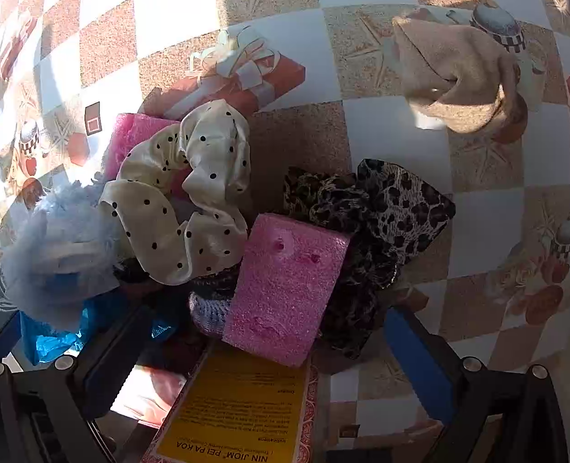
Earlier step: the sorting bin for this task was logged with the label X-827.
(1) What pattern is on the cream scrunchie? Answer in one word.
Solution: dots
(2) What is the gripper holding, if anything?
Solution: nothing
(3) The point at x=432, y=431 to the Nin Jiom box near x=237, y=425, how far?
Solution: About 267 mm.
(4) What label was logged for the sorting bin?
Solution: The sorting bin was logged with the label X-827.
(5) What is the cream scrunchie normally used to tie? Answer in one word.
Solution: hair
